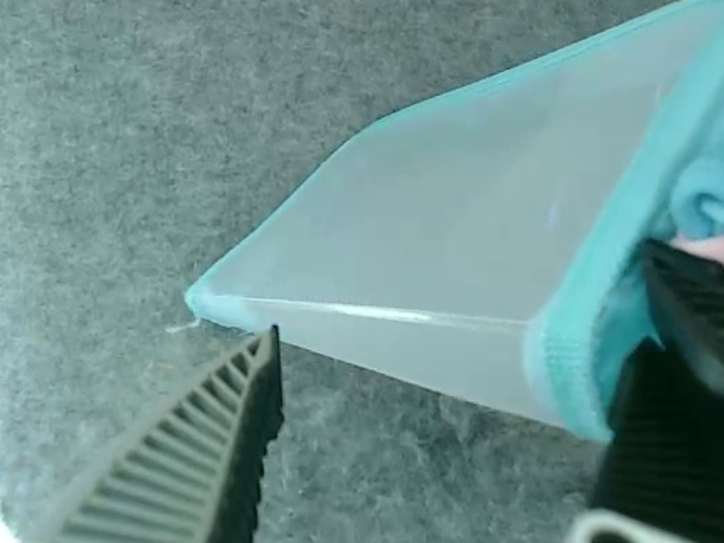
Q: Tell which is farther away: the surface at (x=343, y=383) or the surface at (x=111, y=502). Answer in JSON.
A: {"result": "surface at (x=343, y=383)"}
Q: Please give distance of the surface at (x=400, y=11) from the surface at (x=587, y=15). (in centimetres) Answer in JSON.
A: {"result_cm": 9.8}
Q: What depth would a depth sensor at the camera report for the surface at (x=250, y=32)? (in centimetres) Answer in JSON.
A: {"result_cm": 31.7}
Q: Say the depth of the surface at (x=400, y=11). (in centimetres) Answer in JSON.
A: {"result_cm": 32.5}
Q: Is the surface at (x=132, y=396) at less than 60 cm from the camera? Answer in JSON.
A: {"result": true}
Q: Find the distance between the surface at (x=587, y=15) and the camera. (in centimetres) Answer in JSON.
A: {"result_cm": 33.2}
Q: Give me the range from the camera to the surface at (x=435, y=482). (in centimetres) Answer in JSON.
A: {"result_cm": 28.3}
